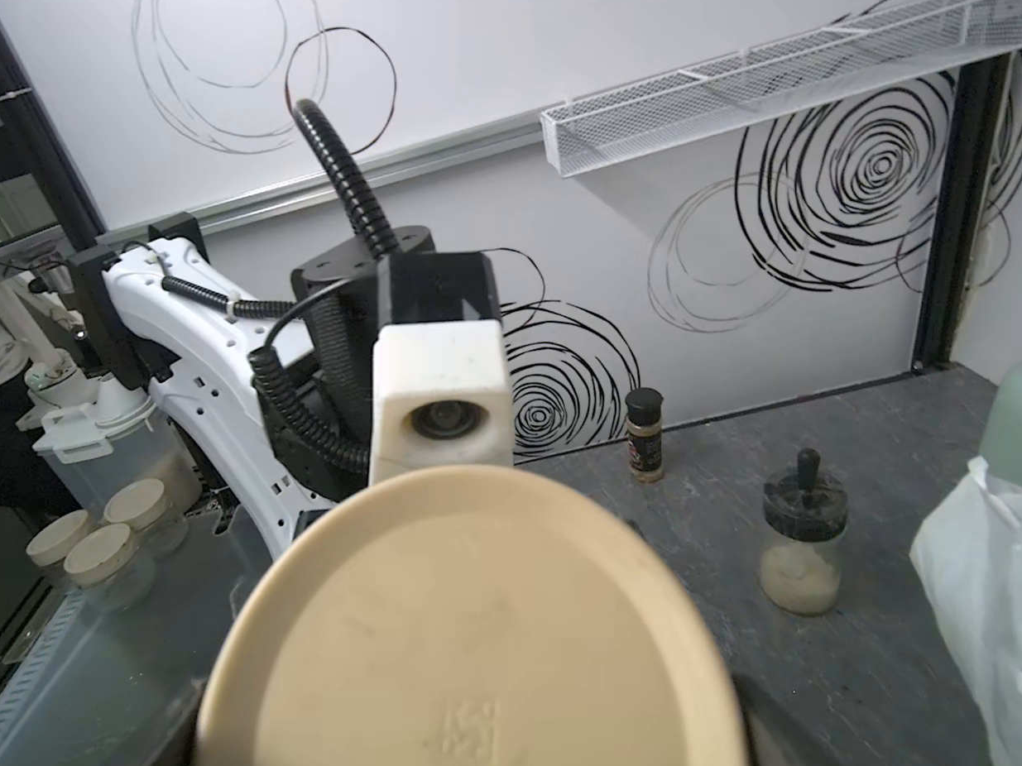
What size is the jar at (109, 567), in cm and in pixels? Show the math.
Actual span ≈ 9.9 cm
Opposite edges: (88, 536), (134, 602)
Span in pixels = √((134 - 88)² + (602 - 536)²) = 80 px
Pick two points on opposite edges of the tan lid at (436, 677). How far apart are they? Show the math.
Actual span ≈ 6.9 cm
Opposite edges: (211, 677), (728, 677)
Span in pixels = 728 - 211 = 517 px
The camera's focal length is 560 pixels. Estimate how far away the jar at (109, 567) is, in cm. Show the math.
Distance = focal length × actual span / span in pixels = 560 × 9.9 / 80 = 69.3 cm
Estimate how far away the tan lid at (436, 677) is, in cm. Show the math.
Distance = focal length × actual span / span in pixels = 560 × 6.9 / 517 = 7.5 cm
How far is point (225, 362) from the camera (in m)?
0.348
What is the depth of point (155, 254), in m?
0.392
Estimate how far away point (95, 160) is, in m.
0.633
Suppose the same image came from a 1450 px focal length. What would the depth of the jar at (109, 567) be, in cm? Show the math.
Distance = focal length × actual span / span in pixels = 1450 × 9.9 / 80 = 179.4 cm
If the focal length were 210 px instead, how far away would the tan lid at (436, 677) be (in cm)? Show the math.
Distance = focal length × actual span / span in pixels = 210 × 6.9 / 517 = 2.8 cm
